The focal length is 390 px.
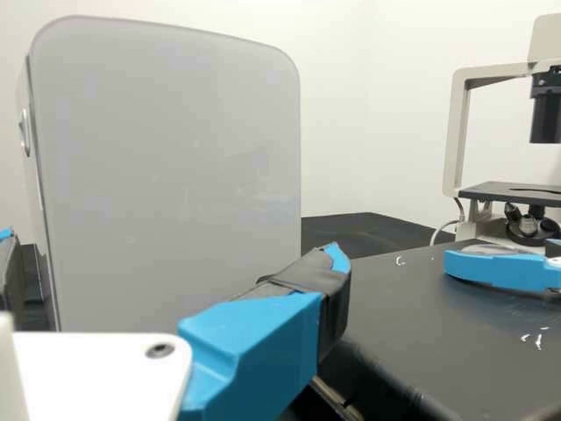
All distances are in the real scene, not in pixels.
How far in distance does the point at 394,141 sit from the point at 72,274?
97.7 cm

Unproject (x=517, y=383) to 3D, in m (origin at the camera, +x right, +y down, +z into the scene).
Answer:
(0.136, 0.098, 0.227)

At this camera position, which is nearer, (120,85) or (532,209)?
(120,85)

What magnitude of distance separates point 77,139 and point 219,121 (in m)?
0.124

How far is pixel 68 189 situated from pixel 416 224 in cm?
93.8

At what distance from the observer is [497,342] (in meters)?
0.270

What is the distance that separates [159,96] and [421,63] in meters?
0.886

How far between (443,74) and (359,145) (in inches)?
12.79

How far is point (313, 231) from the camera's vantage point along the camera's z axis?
104.6 cm

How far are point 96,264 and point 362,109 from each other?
1034 millimetres

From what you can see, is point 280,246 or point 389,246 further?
point 389,246

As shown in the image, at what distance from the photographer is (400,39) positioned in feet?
3.565

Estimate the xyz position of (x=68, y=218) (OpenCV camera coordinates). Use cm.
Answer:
(-17.7, 0.6, 33.4)

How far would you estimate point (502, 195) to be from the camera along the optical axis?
1.904 ft

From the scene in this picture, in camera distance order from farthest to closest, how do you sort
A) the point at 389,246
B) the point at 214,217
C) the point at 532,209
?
the point at 389,246, the point at 532,209, the point at 214,217

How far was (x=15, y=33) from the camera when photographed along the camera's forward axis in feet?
2.833

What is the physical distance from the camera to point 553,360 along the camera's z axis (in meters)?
0.248

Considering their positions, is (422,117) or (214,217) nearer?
(214,217)

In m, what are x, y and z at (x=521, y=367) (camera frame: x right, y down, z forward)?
(0.148, 0.095, 0.242)

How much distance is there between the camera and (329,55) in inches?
45.22

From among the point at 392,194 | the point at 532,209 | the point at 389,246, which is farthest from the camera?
the point at 392,194

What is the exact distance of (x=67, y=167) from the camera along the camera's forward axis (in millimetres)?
327

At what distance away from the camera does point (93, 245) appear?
0.346m
